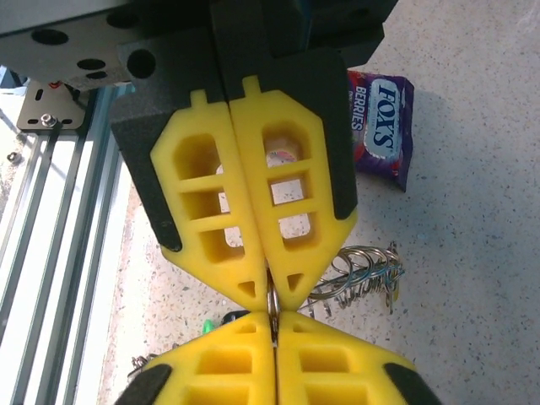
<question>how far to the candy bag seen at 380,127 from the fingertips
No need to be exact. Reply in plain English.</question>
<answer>From the end effector fingertips to the candy bag seen at 380,127 it is 28 centimeters.</answer>
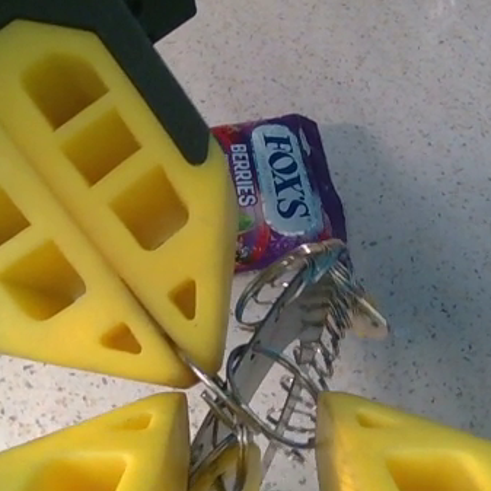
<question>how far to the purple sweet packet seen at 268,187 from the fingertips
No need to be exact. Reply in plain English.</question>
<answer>From the end effector fingertips to the purple sweet packet seen at 268,187 it is 28 centimeters.</answer>
